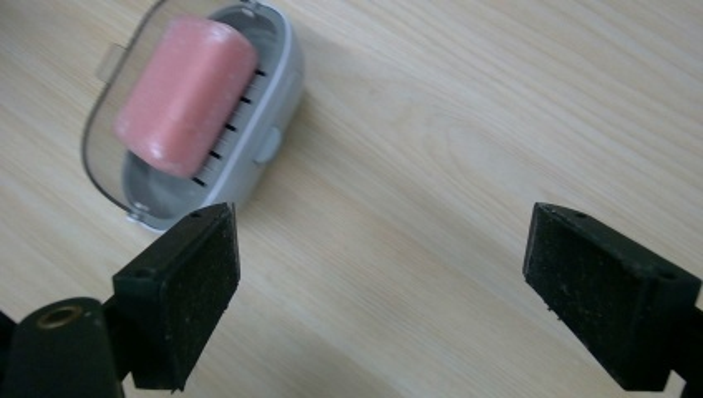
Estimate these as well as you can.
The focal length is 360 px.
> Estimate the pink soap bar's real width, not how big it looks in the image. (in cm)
4.8 centimeters wide.
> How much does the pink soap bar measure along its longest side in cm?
7.7 centimeters or so.
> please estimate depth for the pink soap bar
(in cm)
17.6 centimeters.
